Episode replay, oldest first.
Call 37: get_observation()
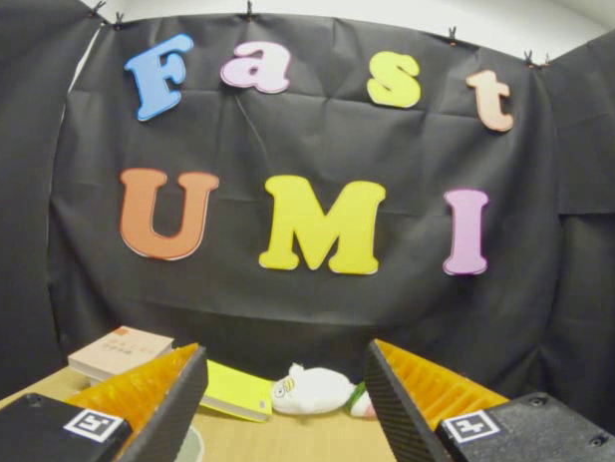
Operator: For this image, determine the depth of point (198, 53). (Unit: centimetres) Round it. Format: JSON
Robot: {"answer_cm": 87}
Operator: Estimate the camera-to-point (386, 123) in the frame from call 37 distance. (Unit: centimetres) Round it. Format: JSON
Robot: {"answer_cm": 87}
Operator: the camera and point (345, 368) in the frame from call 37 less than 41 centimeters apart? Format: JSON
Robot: {"answer": false}
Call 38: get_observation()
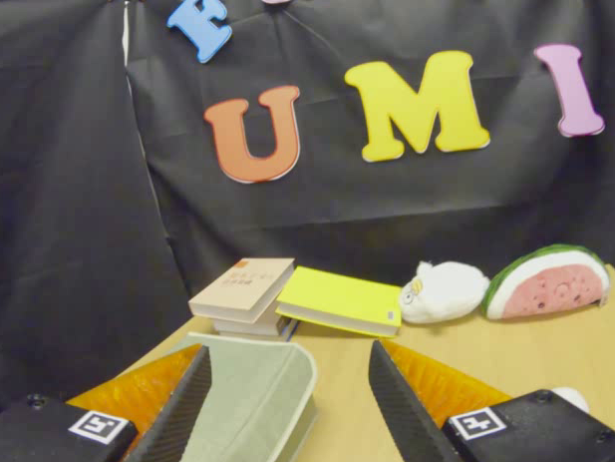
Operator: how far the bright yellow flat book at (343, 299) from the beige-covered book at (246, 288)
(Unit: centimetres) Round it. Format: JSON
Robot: {"answer_cm": 20}
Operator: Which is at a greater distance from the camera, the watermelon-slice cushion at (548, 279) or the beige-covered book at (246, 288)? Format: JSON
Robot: {"answer": "beige-covered book"}
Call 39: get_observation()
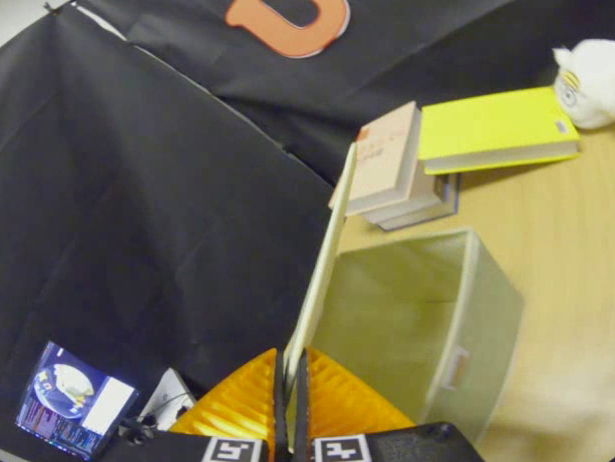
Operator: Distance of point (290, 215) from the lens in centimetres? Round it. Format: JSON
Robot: {"answer_cm": 103}
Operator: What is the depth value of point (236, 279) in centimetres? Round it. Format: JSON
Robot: {"answer_cm": 97}
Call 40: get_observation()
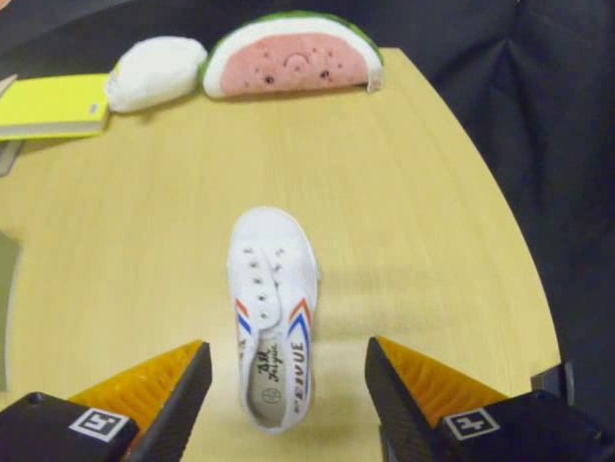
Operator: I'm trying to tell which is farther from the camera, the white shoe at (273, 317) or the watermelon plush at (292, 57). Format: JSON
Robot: {"answer": "watermelon plush"}
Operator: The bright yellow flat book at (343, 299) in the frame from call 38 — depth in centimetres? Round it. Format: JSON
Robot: {"answer_cm": 64}
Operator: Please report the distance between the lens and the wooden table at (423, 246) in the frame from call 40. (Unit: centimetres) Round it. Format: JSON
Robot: {"answer_cm": 31}
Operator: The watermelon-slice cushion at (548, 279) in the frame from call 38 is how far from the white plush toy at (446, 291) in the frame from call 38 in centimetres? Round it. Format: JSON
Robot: {"answer_cm": 22}
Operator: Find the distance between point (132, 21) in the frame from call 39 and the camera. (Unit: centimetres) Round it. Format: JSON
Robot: {"answer_cm": 73}
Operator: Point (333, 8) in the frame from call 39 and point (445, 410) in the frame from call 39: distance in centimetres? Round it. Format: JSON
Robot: {"answer_cm": 83}
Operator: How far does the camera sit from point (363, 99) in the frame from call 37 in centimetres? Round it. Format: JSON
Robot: {"answer_cm": 88}
